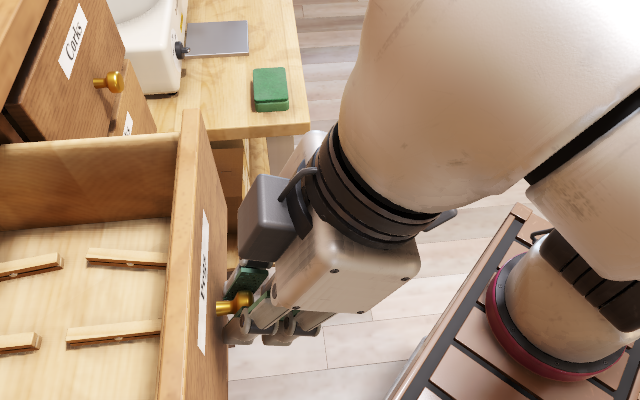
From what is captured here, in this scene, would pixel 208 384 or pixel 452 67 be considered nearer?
pixel 452 67

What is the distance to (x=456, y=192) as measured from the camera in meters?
0.156

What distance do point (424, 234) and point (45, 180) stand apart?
1.518m

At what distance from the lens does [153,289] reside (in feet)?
1.179

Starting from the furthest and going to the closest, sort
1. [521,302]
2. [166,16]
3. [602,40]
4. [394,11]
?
1. [166,16]
2. [521,302]
3. [394,11]
4. [602,40]

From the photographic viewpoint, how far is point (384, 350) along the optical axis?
4.771ft

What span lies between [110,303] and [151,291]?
32mm

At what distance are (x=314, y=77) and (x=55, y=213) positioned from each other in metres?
1.991

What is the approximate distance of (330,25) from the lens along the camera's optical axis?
2.519 meters

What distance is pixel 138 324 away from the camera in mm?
329

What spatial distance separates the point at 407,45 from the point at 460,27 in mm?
18

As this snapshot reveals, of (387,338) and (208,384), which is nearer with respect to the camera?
(208,384)

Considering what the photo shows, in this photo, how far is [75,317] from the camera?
34.4 centimetres

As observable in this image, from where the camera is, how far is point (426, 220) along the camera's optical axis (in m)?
0.186

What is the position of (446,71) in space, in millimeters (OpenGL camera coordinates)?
(36, 37, -125)

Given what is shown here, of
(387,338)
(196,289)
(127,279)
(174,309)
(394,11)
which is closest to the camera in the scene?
(394,11)

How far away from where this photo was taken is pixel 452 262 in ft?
5.411

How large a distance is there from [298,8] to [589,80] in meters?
2.751

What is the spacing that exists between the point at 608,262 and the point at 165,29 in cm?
82.7

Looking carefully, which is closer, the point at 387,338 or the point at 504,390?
the point at 504,390

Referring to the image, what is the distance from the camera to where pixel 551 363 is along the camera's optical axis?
55.8 centimetres

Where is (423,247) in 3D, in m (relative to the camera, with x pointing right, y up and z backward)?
(0.398, -0.183, -1.684)

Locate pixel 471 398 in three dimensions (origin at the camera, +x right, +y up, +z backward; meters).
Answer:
(0.198, -0.259, -0.573)
